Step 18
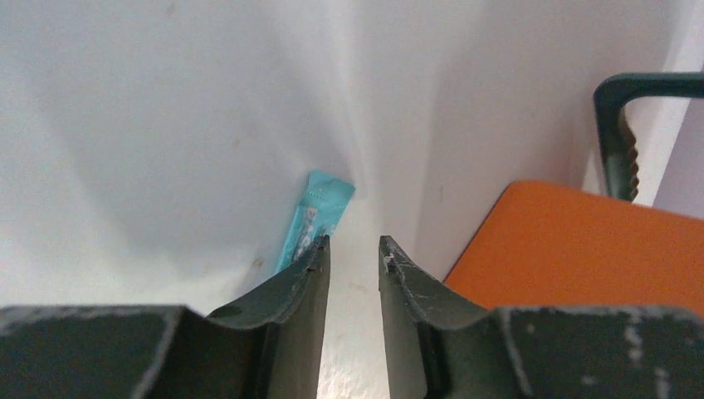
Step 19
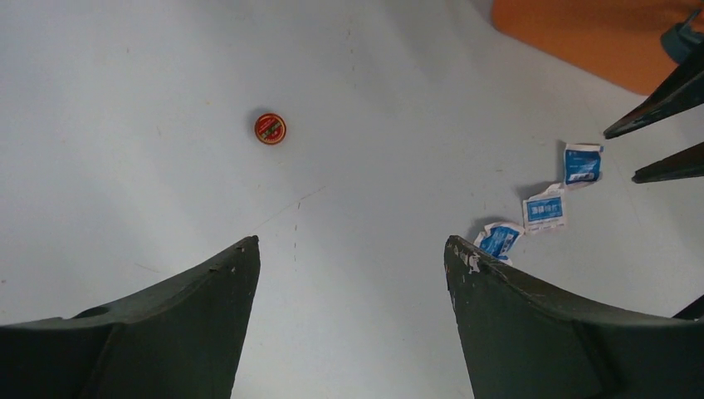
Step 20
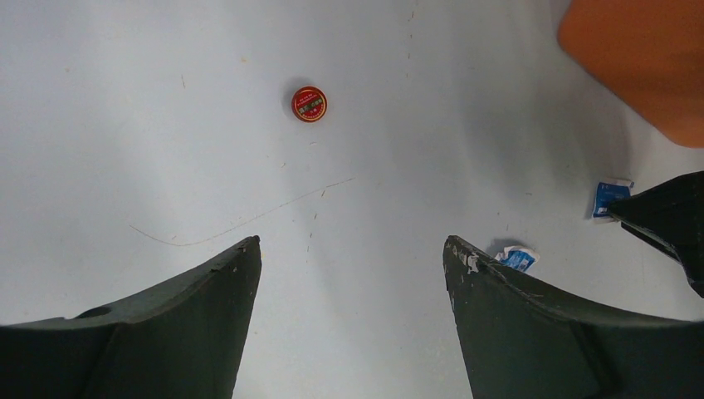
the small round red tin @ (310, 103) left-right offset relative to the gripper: left: 0.031 metres
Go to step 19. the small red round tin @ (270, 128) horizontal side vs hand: left
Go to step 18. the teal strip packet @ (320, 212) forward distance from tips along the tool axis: 0.007 metres
